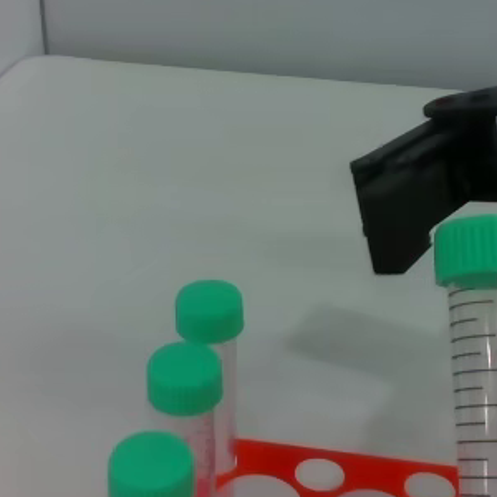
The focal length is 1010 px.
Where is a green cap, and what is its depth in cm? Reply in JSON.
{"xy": [149, 466], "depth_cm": 23.9}
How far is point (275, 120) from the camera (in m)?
0.715
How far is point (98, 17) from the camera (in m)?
0.796
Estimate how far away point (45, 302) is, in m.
0.505
